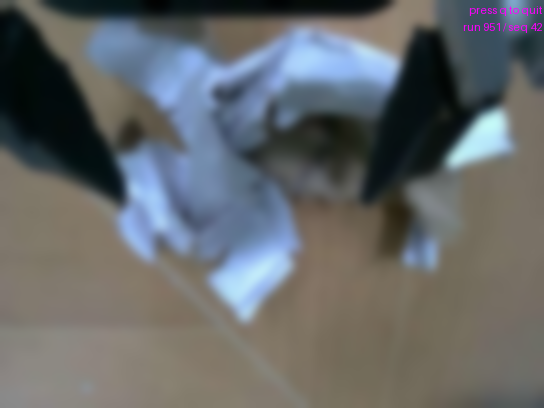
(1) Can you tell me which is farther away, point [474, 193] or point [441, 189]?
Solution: Point [474, 193].
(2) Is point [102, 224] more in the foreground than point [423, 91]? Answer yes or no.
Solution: No.
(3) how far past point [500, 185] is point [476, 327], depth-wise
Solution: 3.6 cm.
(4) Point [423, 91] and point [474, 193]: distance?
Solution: 17.3 cm.
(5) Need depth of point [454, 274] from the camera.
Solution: 22.3 cm.
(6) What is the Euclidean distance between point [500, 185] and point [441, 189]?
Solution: 10.1 cm.
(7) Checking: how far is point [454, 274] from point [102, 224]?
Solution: 27.9 cm.
